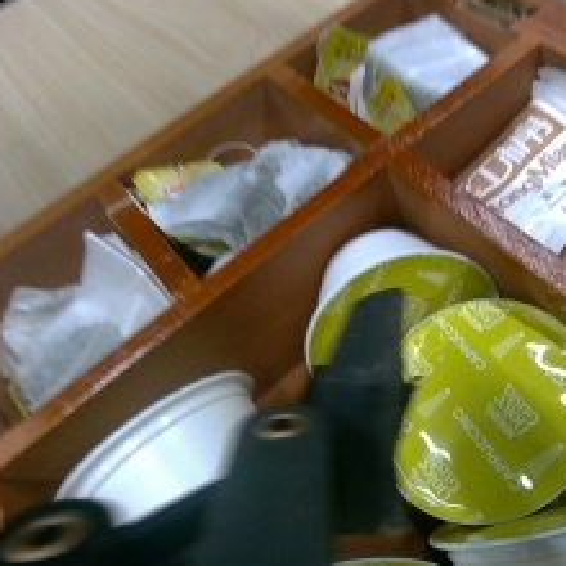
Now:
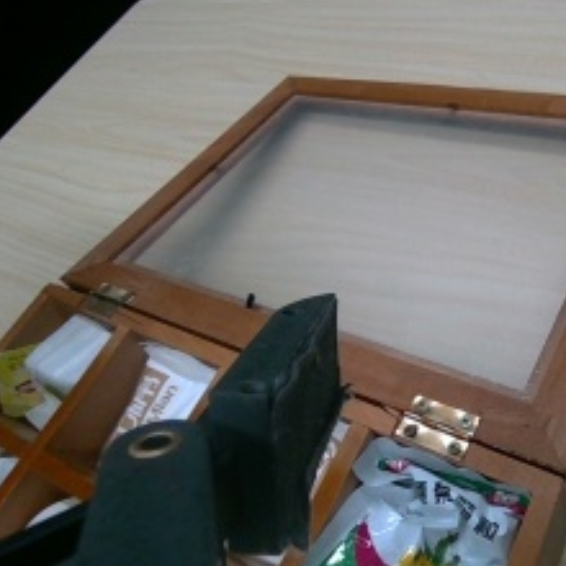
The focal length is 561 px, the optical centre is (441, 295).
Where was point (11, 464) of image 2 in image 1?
[341, 159]
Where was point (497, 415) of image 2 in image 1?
out of view
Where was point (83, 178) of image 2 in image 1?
out of view
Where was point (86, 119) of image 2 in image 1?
out of view
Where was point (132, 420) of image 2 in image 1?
[505, 164]
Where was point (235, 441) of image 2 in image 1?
on the gripper
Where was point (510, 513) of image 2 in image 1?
out of view
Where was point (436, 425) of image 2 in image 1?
out of view
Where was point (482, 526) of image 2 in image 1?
out of view
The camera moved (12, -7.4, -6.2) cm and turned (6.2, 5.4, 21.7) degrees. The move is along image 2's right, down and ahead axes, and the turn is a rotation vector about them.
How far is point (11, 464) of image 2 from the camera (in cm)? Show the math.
Same point in image 1: (341, 159)
Lens distortion: small
With the camera's turn undone = (341, 159) rotated by (-6.2, -5.4, -21.7) degrees = (256, 275)
Disparity in x = 256 - 11 = 245 px
Pixels from centre = 256 - 441 = -185 px
Depth = (focal length · move right - pixels from centre · move ahead) / disparity = (561 · 12 - (-185) · (-6.2)) / 245 = (6732 - 1147) / 245 = 5585 / 245 = 22.8 cm
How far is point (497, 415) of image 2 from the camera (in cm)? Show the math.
Same point in image 1: out of view, so can't triangulate
Estimated depth ≈ 17.7 cm
